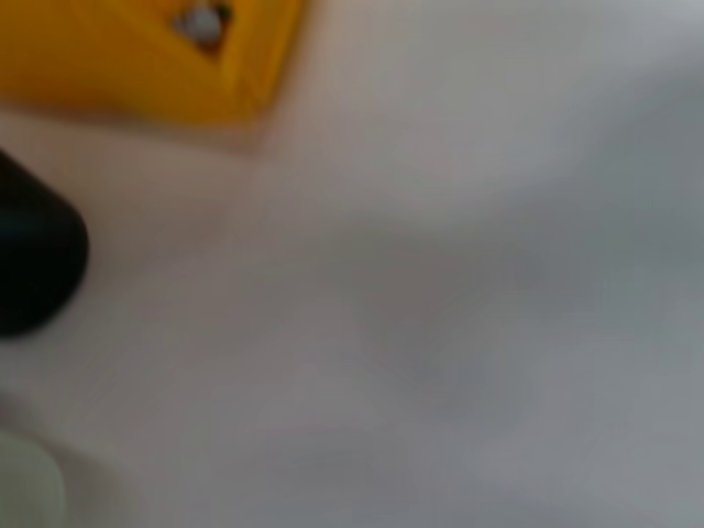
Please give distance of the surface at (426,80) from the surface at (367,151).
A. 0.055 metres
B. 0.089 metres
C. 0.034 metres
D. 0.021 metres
A. 0.055 metres
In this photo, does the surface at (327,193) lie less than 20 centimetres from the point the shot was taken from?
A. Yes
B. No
B. No
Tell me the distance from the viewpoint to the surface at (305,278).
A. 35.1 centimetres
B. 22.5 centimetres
A. 35.1 centimetres
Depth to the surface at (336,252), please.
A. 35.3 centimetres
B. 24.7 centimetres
A. 35.3 centimetres
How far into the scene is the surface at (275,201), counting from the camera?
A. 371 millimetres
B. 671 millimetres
A. 371 millimetres
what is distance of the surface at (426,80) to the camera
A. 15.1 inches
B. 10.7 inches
A. 15.1 inches
